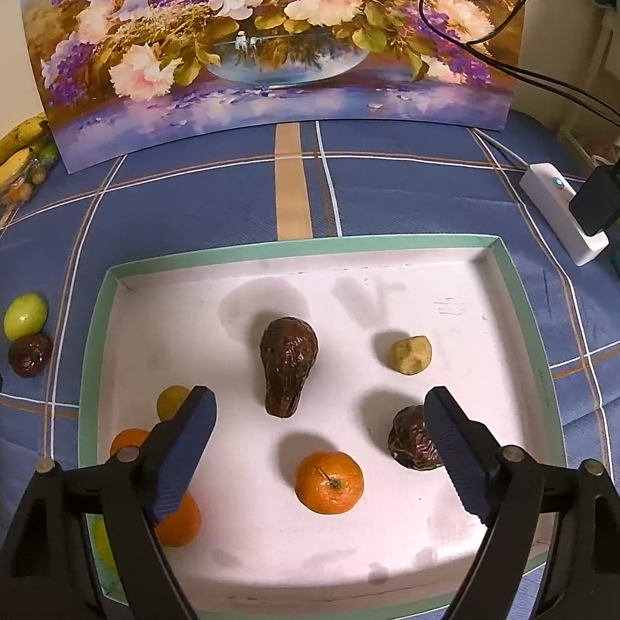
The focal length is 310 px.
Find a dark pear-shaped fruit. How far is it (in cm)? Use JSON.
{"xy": [287, 362], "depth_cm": 16.3}
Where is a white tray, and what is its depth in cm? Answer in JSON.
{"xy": [299, 250], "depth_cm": 20.3}
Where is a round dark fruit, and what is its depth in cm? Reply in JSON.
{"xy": [414, 444], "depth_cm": 14.1}
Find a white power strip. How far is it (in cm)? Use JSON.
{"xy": [565, 212], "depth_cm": 22.8}
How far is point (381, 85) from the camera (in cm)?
27.9
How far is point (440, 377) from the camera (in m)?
0.186
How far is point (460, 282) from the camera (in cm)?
21.6
